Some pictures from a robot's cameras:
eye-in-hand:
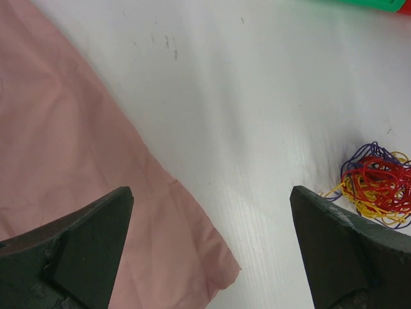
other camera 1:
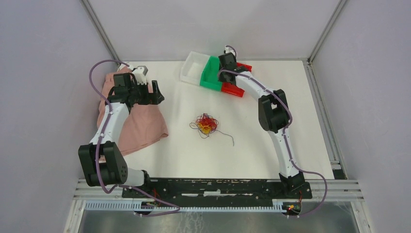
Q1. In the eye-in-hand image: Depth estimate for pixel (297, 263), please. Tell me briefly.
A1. Maybe 33.1 cm.

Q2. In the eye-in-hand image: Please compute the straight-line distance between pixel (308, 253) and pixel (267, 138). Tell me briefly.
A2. 21.4 cm or so.

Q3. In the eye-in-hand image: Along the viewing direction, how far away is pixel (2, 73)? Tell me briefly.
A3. Roughly 24.4 cm from the viewpoint.

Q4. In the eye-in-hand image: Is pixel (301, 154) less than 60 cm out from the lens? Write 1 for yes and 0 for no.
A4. 1

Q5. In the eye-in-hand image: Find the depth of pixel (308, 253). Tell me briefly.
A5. Roughly 12.0 cm from the viewpoint.

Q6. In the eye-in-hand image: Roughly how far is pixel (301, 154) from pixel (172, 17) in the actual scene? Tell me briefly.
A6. 21.4 cm

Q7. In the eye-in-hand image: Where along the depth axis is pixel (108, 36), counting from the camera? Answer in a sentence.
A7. Its depth is about 28.4 cm.

